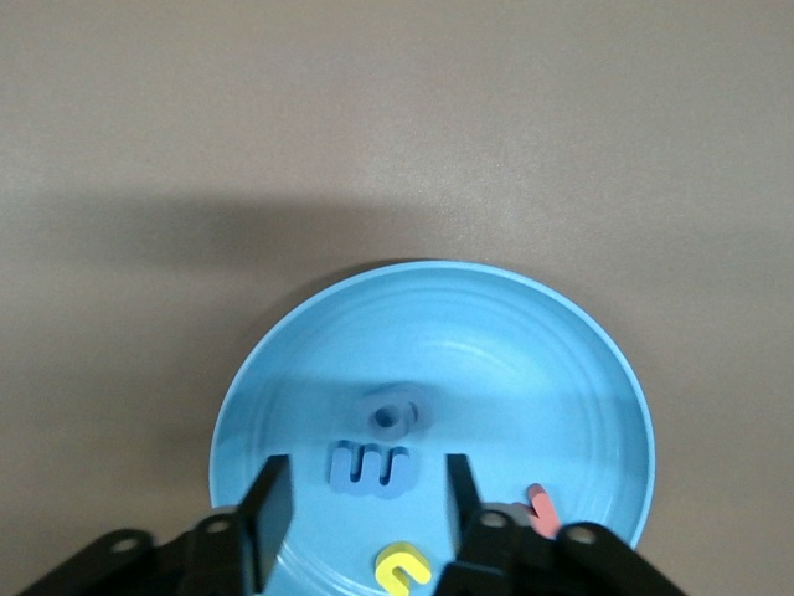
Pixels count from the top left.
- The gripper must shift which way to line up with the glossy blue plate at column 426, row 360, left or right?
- Should be right.
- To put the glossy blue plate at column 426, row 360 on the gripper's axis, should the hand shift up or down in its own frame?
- You'd move up.
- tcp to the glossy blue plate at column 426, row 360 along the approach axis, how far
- I'd say 6.5 centimeters.
